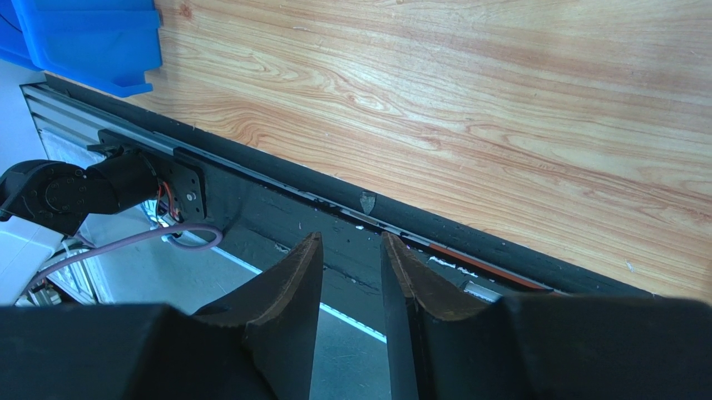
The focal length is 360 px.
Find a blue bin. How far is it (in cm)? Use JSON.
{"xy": [90, 36], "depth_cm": 30.2}
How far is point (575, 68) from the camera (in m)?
0.20
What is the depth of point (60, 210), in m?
0.35
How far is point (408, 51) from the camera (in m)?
0.24
